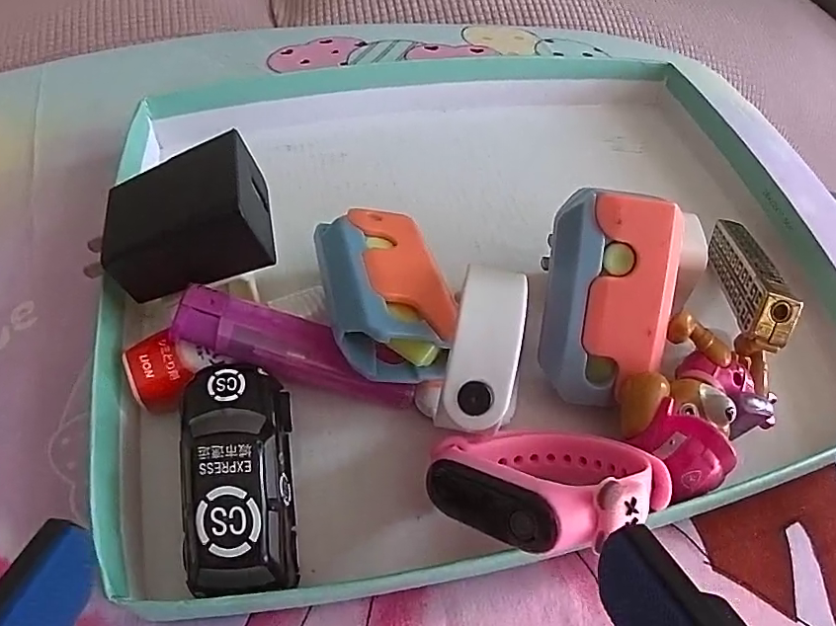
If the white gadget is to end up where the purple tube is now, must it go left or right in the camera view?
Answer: left
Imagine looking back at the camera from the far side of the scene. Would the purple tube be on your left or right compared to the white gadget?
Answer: right
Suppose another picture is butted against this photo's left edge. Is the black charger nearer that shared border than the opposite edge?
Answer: yes
